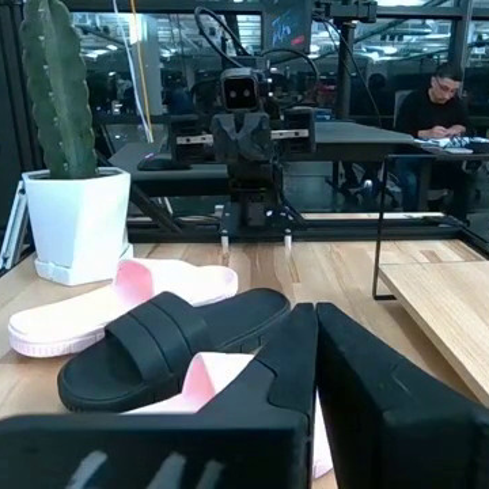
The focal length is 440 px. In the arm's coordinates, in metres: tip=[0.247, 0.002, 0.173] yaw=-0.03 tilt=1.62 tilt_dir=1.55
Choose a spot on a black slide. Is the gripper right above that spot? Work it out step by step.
Black slide: pixel (122, 375)
Where the gripper would land: below the image
Offset right in the image ≈ -0.138 m
Offset up in the image ≈ 0.217 m
Image right, in the arm's axes = (cos(yaw), sin(yaw)) = (cos(-0.03), sin(-0.03)) = (1.000, -0.030)
Image up, in the arm's axes = (-sin(yaw), cos(yaw)) = (0.030, 1.000)
Move = offset right · image right + offset up · image up = -0.138 · (1.000, -0.030) + 0.217 · (0.030, 1.000) = (-0.131, 0.221) m
Goal = tip + move = (0.247, 0.002) + (-0.131, 0.221) = (0.116, 0.223) m
Length of the move = √((-0.131)² + 0.221²) = 0.257 m
Lined up (within 0.02 m)? 0.257 ≥ 0.02, so no
